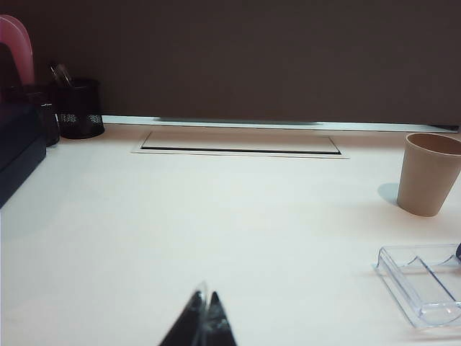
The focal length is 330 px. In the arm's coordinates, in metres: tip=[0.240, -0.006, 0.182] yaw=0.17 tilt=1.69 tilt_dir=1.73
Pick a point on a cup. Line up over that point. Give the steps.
Cup: pixel (428, 175)
Going straight down, the gripper lands: below the picture
Gap right in the picture ≈ 0.237 m
Gap up in the picture ≈ 0.291 m
Picture right, in the arm's axes = (cos(yaw), sin(yaw)) = (cos(0.17), sin(0.17)) = (0.986, 0.169)
Picture up, in the arm's axes = (-sin(yaw), cos(yaw)) = (-0.169, 0.986)
Move = gap right · picture right + gap up · picture up = 0.237 · (0.986, 0.169) + 0.291 · (-0.169, 0.986) = (0.185, 0.327) m
Target = tip + move = (0.240, -0.006) + (0.185, 0.327) = (0.425, 0.321) m
Length of the move = √(0.185² + 0.327²) = 0.376 m
Lined up already (within 0.02 m)? 0.376 ≥ 0.02, so no
